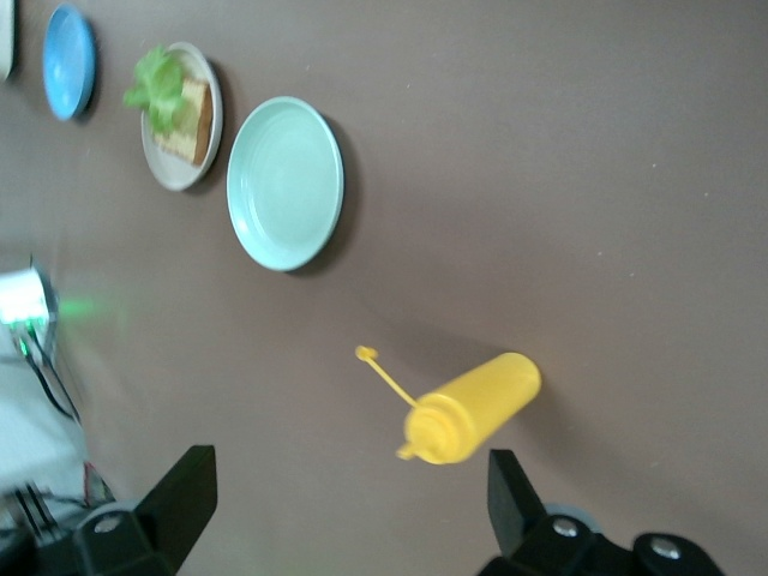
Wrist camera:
The yellow squeeze bottle near (454, 417) right of the gripper? yep
How far to go forward till I'm level with the yellow squeeze bottle near (454, 417)? Measure in cm. 12.8 centimeters
